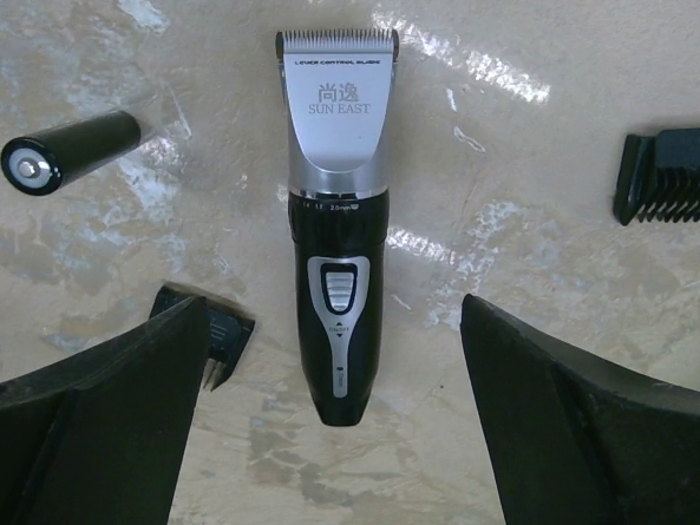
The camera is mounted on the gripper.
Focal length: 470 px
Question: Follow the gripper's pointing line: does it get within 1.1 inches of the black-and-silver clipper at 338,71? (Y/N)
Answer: N

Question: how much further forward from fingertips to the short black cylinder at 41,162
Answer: Roughly 2.6 centimeters ahead of the tips.

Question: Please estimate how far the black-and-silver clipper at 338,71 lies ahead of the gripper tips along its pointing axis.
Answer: 7.0 centimeters along the approach axis.

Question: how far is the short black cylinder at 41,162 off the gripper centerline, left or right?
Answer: Close to 8.7 centimeters to the left.

